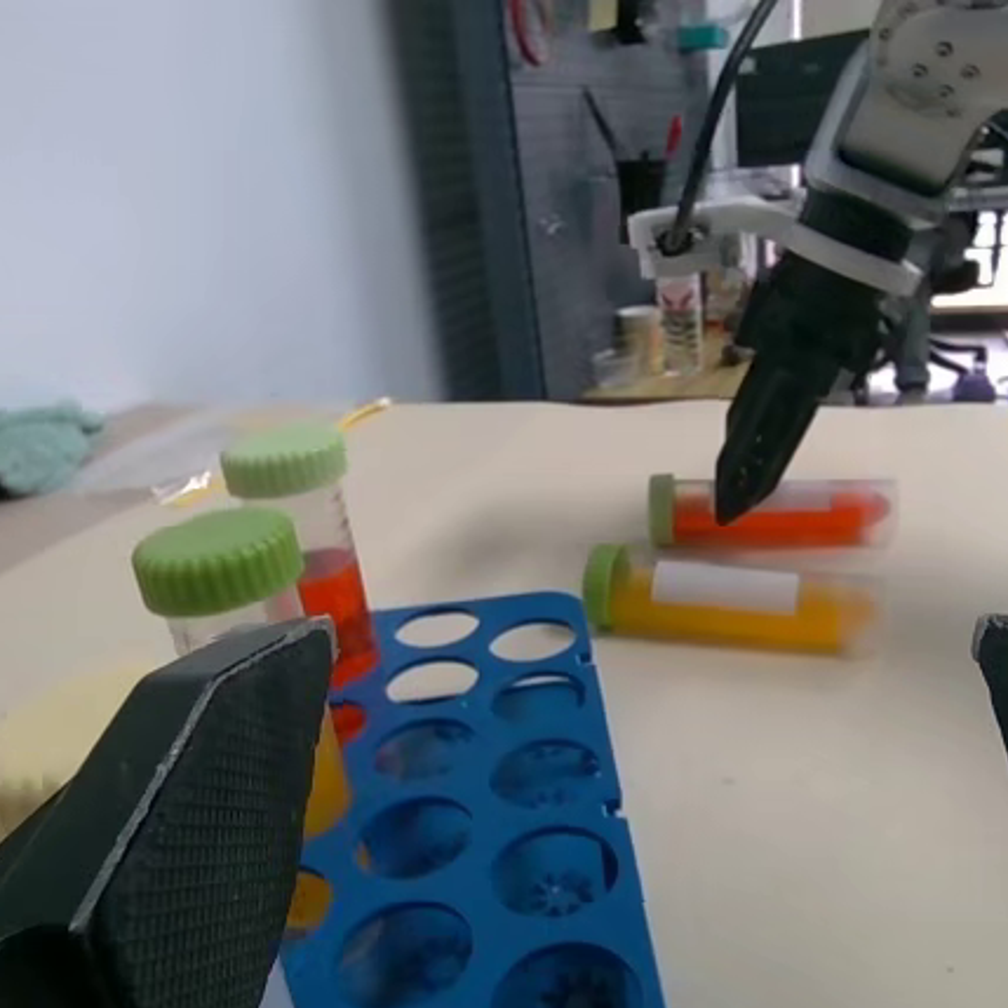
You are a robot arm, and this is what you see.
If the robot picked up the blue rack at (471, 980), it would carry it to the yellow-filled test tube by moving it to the right in the frame.
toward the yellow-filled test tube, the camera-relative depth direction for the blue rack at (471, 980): farther
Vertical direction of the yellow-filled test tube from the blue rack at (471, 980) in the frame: up
